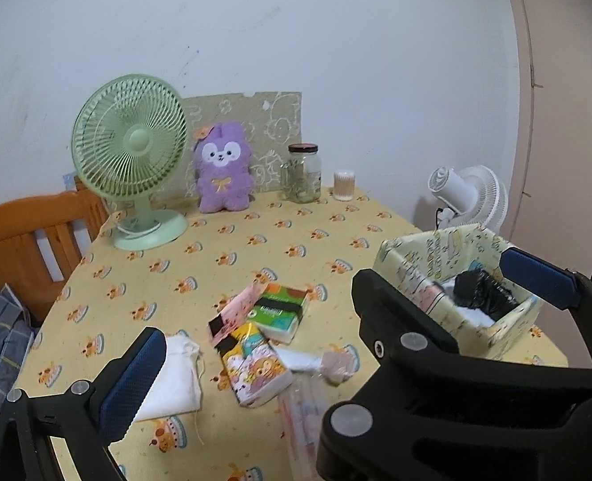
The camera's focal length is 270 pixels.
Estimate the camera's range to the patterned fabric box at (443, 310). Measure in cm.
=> Roughly 19.6 centimeters.
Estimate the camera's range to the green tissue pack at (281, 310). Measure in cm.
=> Roughly 29.8 centimeters.
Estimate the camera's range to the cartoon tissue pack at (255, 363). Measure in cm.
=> Roughly 22.0 centimeters.
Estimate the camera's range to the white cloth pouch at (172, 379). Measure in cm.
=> Roughly 20.6 centimeters.
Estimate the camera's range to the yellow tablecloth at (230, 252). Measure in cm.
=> Roughly 46.0 centimeters.
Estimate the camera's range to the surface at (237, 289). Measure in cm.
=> Roughly 37.1 centimeters.
